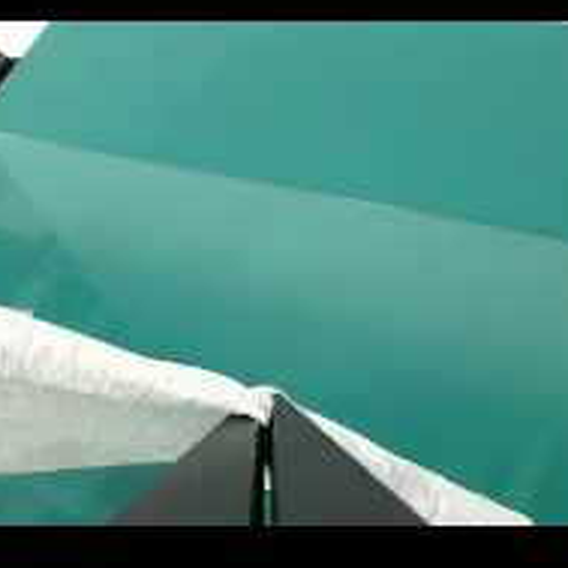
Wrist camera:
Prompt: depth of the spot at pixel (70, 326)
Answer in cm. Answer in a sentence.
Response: Along the camera's viewing axis, the spot at pixel (70, 326) is 74.6 cm out.

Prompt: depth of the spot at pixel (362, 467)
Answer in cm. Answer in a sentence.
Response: Along the camera's viewing axis, the spot at pixel (362, 467) is 12.3 cm out.

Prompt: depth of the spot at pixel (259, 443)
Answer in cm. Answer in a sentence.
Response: Along the camera's viewing axis, the spot at pixel (259, 443) is 14.3 cm out.

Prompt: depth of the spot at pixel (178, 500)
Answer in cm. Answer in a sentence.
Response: Along the camera's viewing axis, the spot at pixel (178, 500) is 10.8 cm out.

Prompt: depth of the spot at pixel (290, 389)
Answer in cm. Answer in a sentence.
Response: Along the camera's viewing axis, the spot at pixel (290, 389) is 64.7 cm out.

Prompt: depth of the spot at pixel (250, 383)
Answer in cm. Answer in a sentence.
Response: Along the camera's viewing axis, the spot at pixel (250, 383) is 66.0 cm out.

